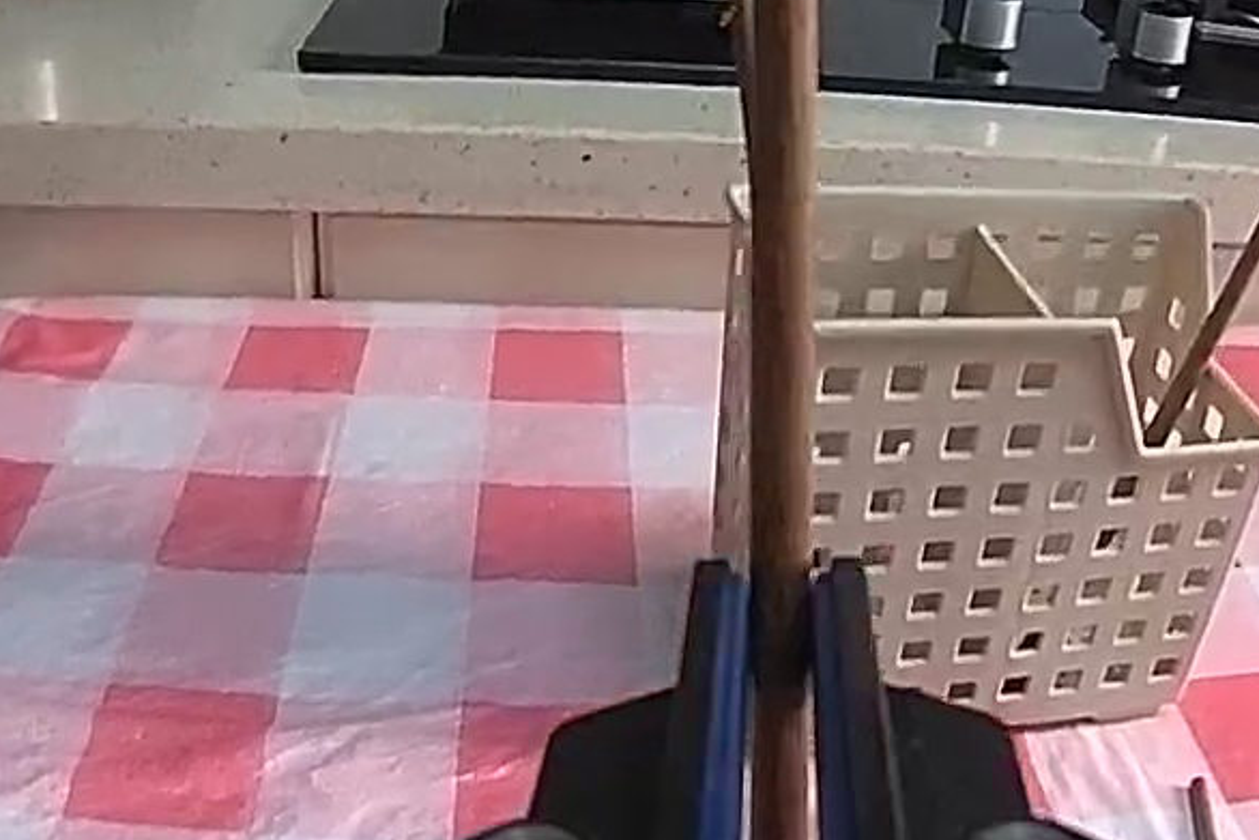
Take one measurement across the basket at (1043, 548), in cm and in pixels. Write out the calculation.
Actual size ≈ 16.0 cm
Edge pixels: (1043, 725), (1049, 199)
Apparent size = √((1049 - 1043)² + (725 - 199)²) = 526 px
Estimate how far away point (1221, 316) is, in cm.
38.8
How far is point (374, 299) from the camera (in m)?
0.59
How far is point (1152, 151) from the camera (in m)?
0.61
